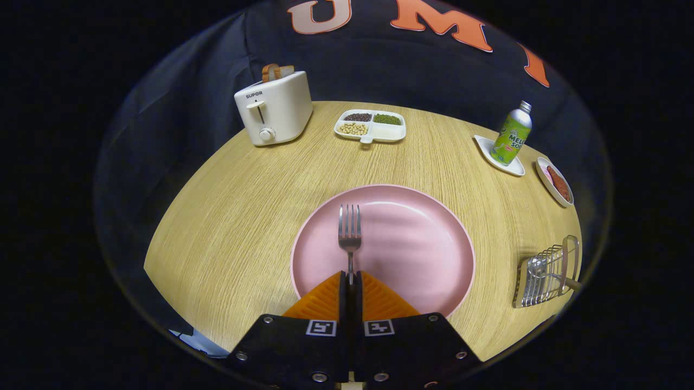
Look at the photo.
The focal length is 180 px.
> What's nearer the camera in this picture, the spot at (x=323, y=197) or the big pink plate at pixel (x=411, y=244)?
The big pink plate at pixel (x=411, y=244)
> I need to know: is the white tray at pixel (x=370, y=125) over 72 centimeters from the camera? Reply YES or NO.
NO
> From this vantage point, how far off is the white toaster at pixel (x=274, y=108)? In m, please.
~0.258 meters
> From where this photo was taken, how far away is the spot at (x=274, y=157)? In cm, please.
~31.5 centimeters
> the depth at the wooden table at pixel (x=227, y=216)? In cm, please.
~22.6 centimeters
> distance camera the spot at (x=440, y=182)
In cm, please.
~26.2 centimeters
